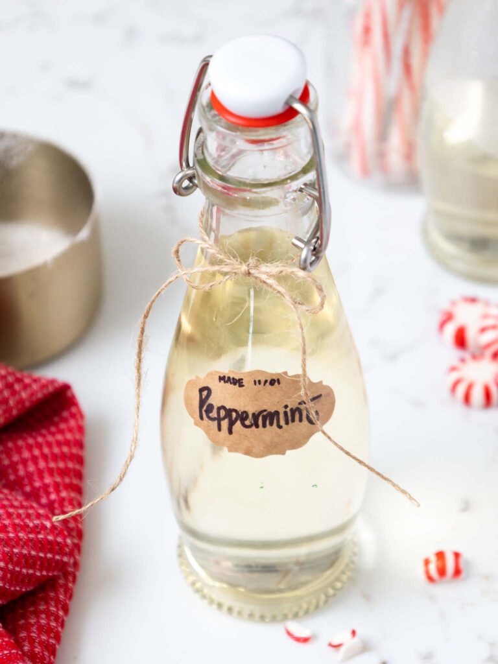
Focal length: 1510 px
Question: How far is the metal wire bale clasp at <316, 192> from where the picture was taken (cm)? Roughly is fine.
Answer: 43cm

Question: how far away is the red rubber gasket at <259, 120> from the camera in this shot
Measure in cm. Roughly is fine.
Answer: 42cm

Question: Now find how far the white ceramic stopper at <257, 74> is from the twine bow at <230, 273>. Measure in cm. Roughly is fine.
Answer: 6cm

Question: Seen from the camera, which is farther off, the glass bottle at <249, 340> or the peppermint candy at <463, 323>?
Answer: The peppermint candy

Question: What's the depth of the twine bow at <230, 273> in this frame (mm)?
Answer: 448mm

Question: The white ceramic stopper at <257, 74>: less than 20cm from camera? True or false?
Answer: False

